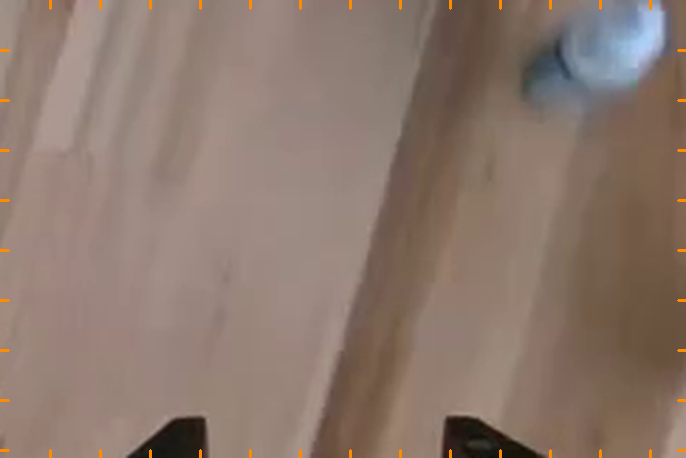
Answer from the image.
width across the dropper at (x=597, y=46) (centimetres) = 2
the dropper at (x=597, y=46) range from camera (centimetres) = 20
